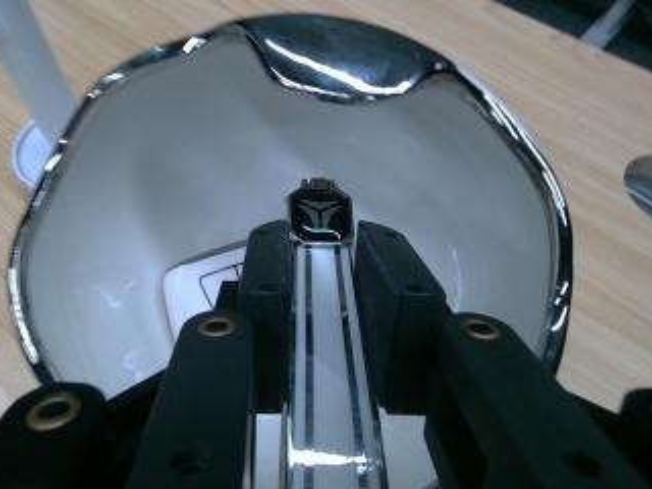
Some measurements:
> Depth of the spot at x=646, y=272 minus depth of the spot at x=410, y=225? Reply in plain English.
The difference in camera distance, the spot at x=646, y=272 minus the spot at x=410, y=225, is 0.07 m.
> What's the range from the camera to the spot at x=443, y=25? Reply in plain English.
The distance between the lens and the spot at x=443, y=25 is 0.30 m.
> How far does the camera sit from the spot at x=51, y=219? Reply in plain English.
The distance from the camera to the spot at x=51, y=219 comes out to 0.11 m.
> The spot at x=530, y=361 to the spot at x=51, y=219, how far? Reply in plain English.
The Euclidean distance from the spot at x=530, y=361 to the spot at x=51, y=219 measures 0.11 m.
